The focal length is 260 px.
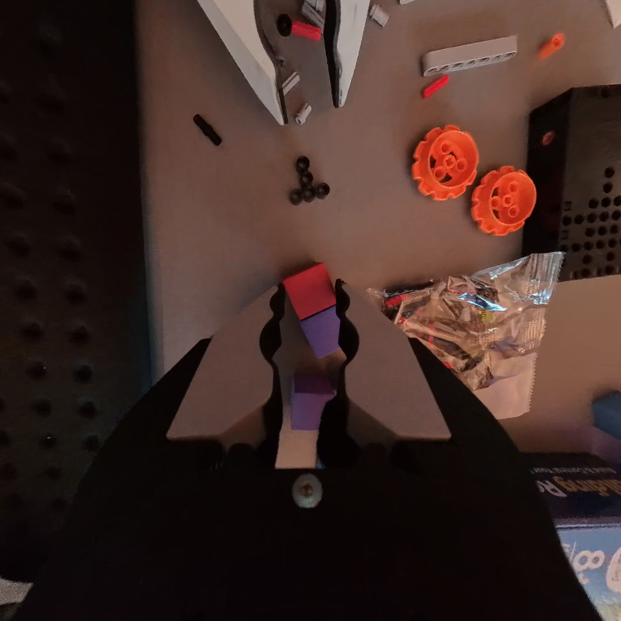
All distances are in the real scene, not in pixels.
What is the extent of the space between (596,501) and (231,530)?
0.25 metres

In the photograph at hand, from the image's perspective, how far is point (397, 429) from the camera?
0.211ft

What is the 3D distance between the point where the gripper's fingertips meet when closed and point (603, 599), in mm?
277

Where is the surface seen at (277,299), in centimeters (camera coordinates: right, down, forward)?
(-1.5, -0.5, 11.8)

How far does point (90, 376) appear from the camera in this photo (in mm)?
143

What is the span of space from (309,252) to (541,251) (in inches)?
5.83

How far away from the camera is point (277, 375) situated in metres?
0.08

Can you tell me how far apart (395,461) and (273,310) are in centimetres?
7.1

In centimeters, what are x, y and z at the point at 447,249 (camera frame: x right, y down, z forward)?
(9.1, -4.1, 17.4)

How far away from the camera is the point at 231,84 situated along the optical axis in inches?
5.59

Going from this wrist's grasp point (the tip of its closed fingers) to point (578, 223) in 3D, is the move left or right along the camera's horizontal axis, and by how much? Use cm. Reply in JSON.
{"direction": "right", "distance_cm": 15.9}

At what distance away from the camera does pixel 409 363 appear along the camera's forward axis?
3.28 inches

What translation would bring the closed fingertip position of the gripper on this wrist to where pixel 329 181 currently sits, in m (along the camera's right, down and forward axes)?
(0.011, -0.063, 0.005)

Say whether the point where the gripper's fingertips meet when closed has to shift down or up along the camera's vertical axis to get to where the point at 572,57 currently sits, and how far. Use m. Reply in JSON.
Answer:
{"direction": "up", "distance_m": 0.139}

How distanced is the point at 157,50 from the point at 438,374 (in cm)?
20.2

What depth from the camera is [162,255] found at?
0.509 feet

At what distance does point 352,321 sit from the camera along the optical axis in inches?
4.02

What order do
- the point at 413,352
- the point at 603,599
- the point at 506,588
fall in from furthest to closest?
the point at 603,599
the point at 413,352
the point at 506,588

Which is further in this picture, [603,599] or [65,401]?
[603,599]

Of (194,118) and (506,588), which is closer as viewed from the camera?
(506,588)

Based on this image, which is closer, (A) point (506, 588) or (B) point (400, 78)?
(A) point (506, 588)

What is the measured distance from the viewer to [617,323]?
0.651ft

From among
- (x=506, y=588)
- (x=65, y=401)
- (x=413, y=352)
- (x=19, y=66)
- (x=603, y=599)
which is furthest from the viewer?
(x=603, y=599)

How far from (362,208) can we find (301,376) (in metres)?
0.12

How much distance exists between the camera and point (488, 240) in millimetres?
176

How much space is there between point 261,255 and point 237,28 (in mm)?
95

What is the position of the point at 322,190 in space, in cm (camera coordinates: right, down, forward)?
(0.7, -7.1, 15.5)
